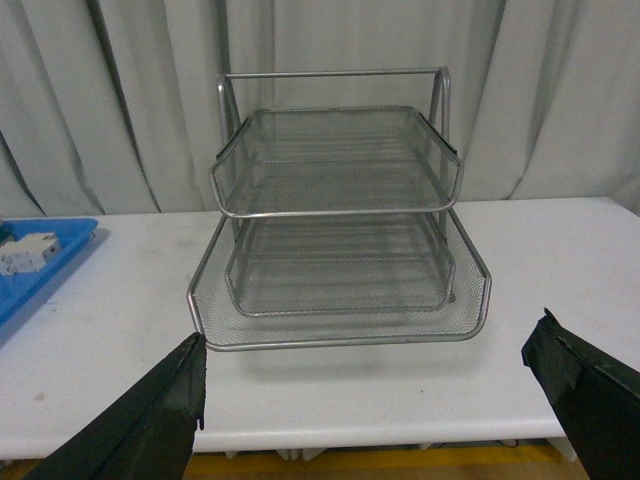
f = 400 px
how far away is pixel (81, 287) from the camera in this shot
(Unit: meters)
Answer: 0.579
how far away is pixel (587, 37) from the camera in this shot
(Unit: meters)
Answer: 0.572
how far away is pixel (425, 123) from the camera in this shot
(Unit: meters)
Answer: 0.544
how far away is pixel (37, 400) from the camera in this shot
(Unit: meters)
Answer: 0.414
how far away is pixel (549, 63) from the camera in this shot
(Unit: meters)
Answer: 0.615
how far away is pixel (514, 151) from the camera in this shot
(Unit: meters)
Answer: 0.701
